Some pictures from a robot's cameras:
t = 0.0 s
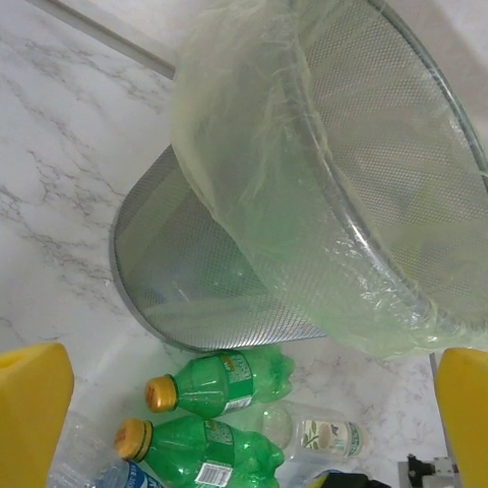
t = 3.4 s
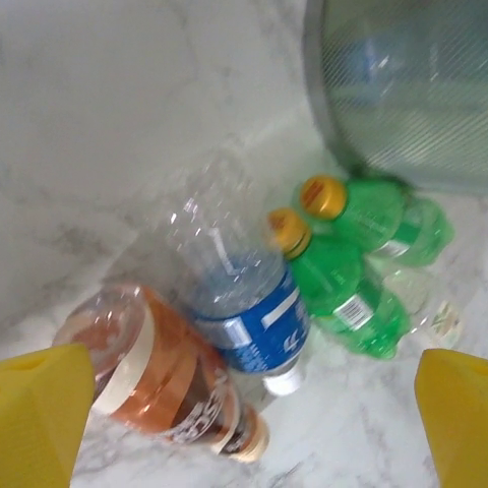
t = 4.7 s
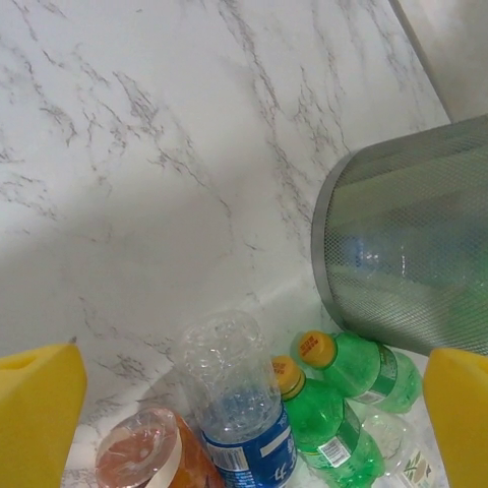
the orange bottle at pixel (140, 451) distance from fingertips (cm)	17.4
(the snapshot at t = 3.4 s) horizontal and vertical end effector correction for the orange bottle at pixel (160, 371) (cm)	4.1 left, 6.2 down
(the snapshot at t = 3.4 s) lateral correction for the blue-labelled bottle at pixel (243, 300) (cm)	0.6 left
